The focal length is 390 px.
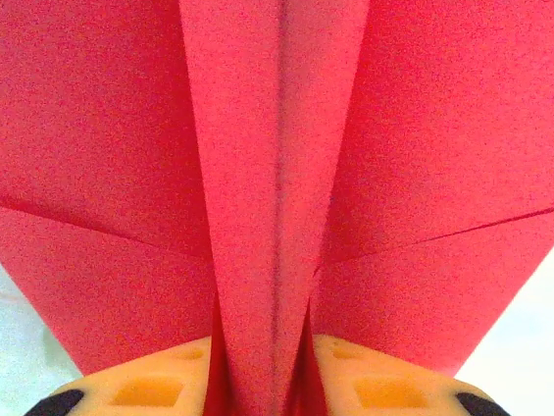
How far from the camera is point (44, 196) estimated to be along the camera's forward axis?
8.1 cm

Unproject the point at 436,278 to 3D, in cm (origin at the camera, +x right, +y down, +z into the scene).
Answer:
(3.7, 1.6, 9.0)

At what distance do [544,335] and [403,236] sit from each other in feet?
0.151

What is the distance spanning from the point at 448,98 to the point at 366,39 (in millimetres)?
21

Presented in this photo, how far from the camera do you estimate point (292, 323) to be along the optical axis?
0.245 feet

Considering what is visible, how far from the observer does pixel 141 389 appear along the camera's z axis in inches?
2.72

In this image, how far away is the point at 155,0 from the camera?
0.074m

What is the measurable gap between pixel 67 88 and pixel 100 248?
0.035 m

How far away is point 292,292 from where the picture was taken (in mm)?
74

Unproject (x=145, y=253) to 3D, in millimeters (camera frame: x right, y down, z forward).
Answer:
(-30, 10, 85)

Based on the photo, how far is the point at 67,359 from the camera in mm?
91

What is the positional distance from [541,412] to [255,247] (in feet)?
0.298

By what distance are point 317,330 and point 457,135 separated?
5.3 cm

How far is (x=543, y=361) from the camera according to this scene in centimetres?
9.8

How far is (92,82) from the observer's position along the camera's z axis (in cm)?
7.7

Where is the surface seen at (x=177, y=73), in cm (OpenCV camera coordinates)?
(-2.0, -2.7, 7.7)

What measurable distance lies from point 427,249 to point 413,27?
4.7 centimetres

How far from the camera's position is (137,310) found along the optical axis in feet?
0.289
